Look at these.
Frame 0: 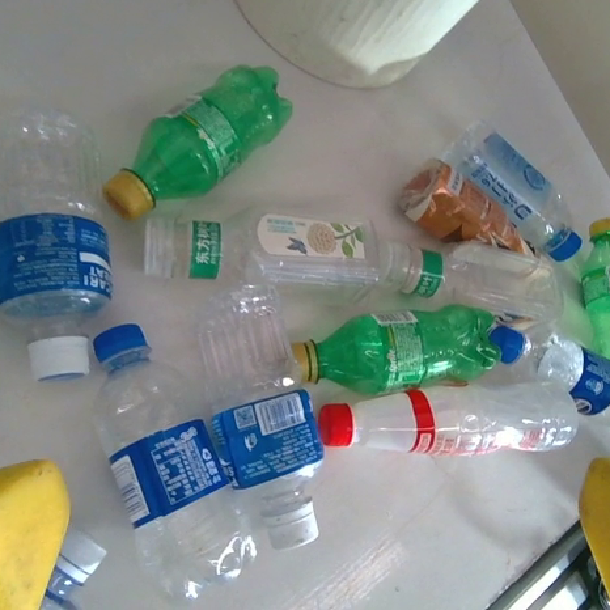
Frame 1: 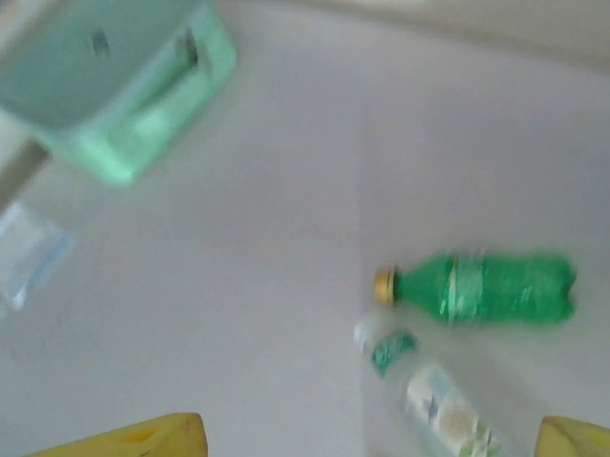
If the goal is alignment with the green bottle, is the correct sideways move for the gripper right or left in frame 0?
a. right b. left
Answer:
b.
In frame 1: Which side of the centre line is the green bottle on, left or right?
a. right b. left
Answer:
a.
